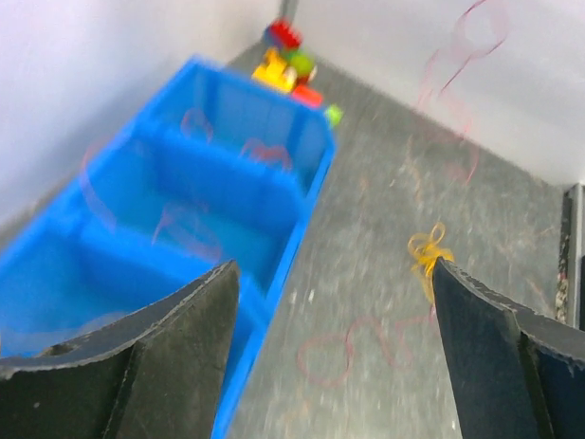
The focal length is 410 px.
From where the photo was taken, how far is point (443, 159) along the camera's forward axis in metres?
0.763

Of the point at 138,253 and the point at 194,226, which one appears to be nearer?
the point at 138,253

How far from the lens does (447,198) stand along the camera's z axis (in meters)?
0.704

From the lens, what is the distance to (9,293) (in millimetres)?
392

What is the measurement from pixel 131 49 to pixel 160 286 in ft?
1.068

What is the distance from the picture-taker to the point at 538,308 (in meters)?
0.600

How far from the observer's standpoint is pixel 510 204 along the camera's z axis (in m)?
0.731

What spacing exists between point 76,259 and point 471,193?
2.049ft

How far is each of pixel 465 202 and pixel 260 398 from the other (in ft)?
1.589

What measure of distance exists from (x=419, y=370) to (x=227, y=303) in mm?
447

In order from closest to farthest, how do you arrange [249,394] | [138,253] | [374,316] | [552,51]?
[138,253] < [249,394] < [374,316] < [552,51]

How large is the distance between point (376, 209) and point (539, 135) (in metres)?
0.430

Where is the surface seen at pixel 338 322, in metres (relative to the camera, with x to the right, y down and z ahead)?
(0.061, 0.134, 0.526)

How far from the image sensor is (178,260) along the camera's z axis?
0.411 metres

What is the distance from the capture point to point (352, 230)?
0.618m

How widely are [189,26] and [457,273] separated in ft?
2.071

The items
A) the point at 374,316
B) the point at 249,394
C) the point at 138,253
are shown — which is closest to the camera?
the point at 138,253

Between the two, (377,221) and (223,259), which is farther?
(377,221)

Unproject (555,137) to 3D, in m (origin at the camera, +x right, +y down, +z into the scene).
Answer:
(0.539, -0.170, 0.775)

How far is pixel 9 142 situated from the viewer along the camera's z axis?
0.471 m

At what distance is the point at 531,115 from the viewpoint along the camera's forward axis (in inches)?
30.33

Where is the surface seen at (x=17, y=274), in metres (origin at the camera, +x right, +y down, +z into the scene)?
(-0.243, 0.049, 0.393)

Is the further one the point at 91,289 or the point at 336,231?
the point at 336,231
